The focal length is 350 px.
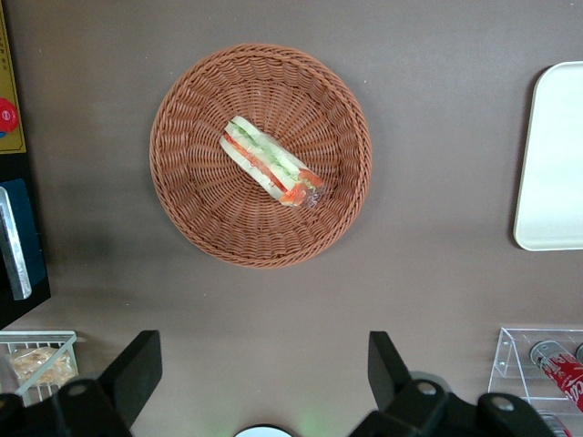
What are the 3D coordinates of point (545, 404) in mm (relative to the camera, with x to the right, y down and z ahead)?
(445, 322, 624)

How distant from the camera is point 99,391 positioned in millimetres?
105

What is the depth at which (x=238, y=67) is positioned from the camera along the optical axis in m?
0.45

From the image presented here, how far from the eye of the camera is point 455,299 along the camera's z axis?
0.57m

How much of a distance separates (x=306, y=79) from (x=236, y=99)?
0.10 metres

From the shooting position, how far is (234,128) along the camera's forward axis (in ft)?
1.53

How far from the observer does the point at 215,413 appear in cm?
65.3

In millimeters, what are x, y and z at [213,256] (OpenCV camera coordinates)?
(-116, 48, 511)

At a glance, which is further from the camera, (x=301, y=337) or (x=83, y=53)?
(x=301, y=337)

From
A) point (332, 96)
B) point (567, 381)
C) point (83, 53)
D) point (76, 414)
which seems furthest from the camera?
point (567, 381)

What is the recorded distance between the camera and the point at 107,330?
1.989 feet

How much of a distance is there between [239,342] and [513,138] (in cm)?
53.0

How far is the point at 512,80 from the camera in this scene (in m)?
0.47

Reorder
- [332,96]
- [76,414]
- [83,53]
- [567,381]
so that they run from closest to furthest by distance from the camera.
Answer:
[76,414] < [332,96] < [83,53] < [567,381]

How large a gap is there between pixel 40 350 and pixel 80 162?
1.091ft

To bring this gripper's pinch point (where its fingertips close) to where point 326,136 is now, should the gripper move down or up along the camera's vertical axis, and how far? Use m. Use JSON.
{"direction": "up", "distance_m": 0.174}

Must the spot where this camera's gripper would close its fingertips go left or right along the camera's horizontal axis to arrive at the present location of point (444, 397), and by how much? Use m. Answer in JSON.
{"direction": "right", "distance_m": 0.056}

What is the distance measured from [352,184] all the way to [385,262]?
152 mm

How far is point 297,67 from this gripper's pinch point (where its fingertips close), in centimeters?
37.0

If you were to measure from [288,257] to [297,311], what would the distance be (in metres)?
0.13

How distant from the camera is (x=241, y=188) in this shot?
519 mm

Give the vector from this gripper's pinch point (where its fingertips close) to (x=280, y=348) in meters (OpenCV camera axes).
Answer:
(-0.012, 0.163, 0.444)

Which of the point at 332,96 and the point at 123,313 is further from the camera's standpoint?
the point at 123,313

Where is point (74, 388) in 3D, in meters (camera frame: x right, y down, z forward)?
(-0.065, 0.049, 0.103)

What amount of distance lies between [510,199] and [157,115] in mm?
514

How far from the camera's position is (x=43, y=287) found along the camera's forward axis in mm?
546

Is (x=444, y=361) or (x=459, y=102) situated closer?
(x=459, y=102)
